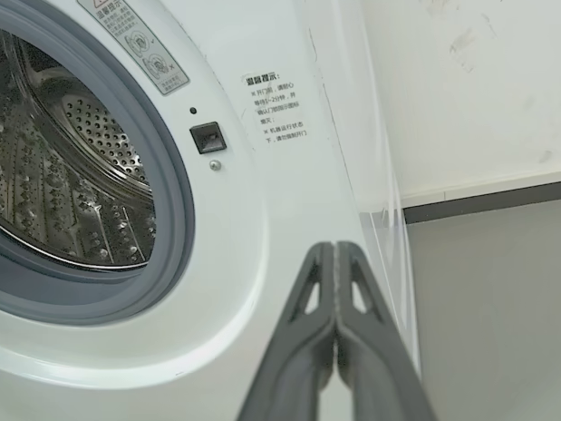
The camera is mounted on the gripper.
Which one is less deep in the scene, the point at x=173, y=239 or the point at x=114, y=384? Answer in JSON. Answer: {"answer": "point at x=173, y=239"}
Depth comparison between the point at x=172, y=401 and the point at x=411, y=188: which is farther? Answer in JSON. Answer: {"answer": "point at x=411, y=188"}
Please tell me the depth of the point at x=156, y=368 as seen from the camera. [centimeters] Round it. Answer in JSON. Answer: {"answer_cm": 51}
please estimate depth for the point at x=220, y=18
[centimeters] Round it. Answer in JSON. Answer: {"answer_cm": 28}
